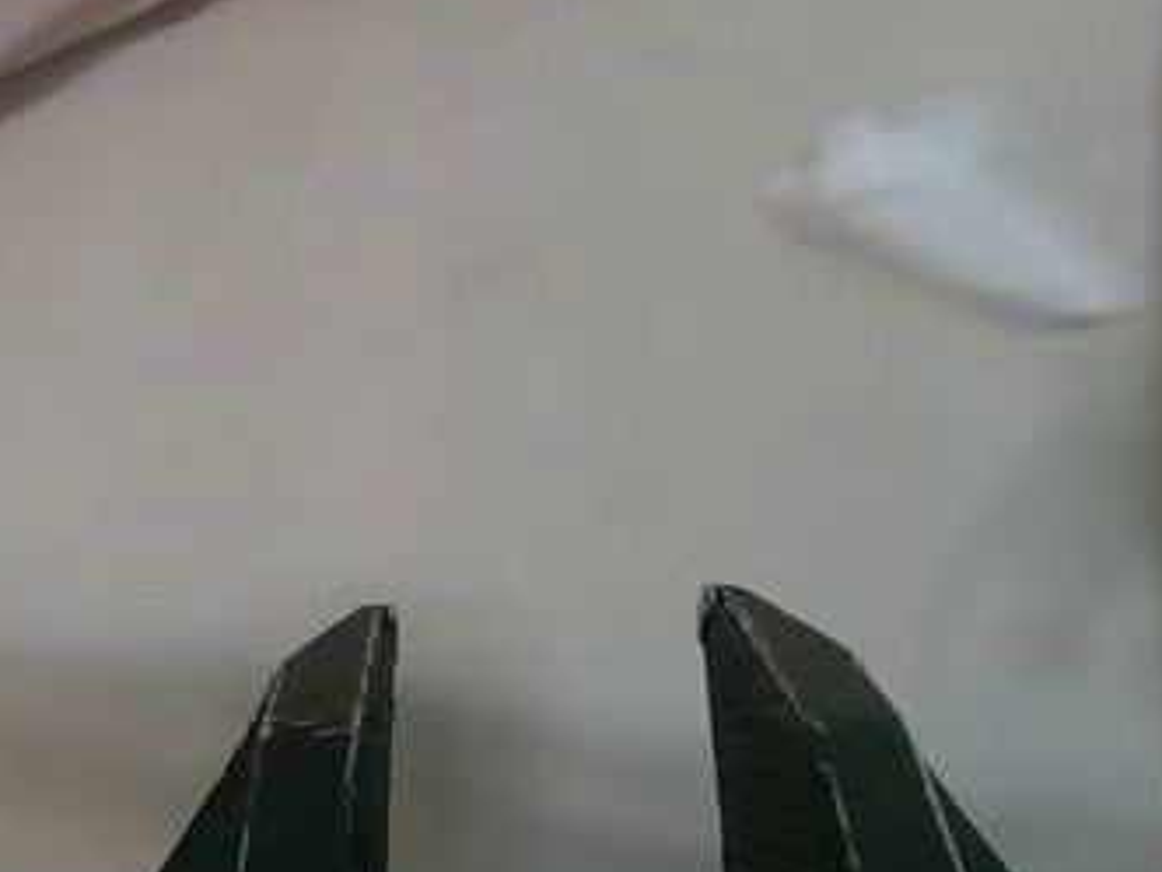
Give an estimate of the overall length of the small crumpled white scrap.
8.4 cm
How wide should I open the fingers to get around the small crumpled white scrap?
4.5 cm
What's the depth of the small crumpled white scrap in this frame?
35.2 cm
